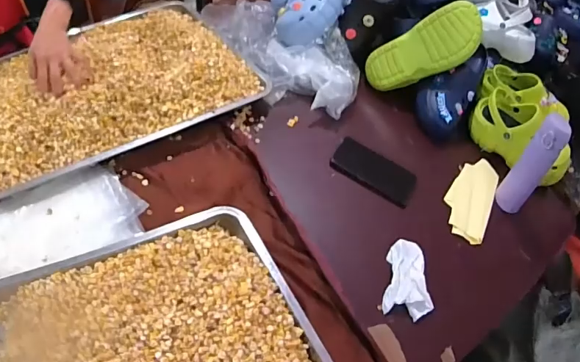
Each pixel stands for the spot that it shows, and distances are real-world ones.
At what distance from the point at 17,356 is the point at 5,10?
0.684 m

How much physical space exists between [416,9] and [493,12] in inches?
8.21

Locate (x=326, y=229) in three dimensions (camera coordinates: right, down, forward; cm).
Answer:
(6.2, 7.9, 75.4)

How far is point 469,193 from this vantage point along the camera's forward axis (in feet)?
2.820

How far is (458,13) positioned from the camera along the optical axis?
87.3 centimetres

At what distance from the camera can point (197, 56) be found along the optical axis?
2.765ft

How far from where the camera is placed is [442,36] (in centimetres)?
89.4

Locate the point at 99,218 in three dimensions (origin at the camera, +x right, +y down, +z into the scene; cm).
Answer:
(-29.4, 6.2, 66.4)

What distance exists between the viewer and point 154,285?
58.3 cm

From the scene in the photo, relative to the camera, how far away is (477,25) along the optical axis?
0.879 metres

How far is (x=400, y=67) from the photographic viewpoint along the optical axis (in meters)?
0.956

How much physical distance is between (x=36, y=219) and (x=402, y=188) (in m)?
0.649

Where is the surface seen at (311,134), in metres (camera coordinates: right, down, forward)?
(0.043, -0.091, 0.898)

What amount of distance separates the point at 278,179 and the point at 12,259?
45.7cm

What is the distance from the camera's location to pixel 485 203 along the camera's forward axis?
85.6 centimetres

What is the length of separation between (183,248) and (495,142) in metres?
0.698

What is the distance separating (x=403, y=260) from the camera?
2.401 ft
